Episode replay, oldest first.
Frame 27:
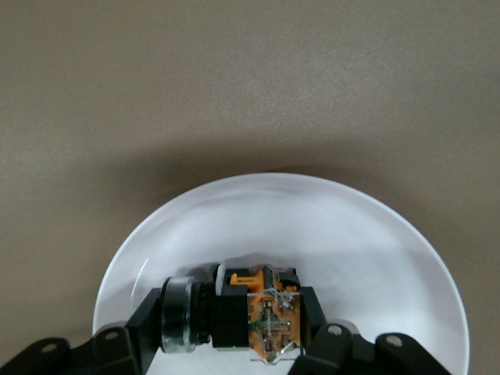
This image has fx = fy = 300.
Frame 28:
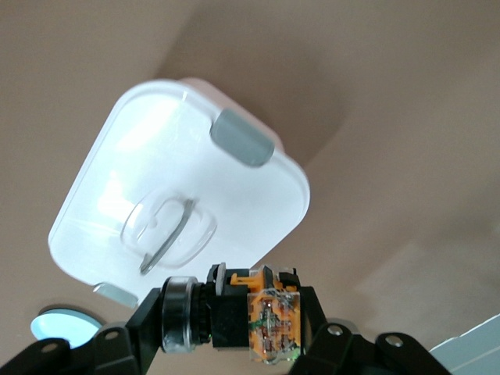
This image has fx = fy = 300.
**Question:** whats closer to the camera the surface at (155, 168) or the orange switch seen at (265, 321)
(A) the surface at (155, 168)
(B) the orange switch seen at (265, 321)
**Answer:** B

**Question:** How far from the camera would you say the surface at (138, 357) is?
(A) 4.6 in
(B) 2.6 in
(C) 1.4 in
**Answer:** A

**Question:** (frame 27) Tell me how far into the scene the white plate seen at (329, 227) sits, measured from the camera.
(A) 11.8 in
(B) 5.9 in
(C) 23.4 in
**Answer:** B

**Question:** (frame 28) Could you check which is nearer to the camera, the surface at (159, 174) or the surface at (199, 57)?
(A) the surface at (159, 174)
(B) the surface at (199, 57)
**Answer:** A

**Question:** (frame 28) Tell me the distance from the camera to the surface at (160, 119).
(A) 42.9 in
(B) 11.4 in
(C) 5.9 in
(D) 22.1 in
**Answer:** B

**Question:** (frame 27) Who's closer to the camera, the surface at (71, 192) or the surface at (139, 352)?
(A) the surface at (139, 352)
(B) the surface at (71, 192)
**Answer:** A

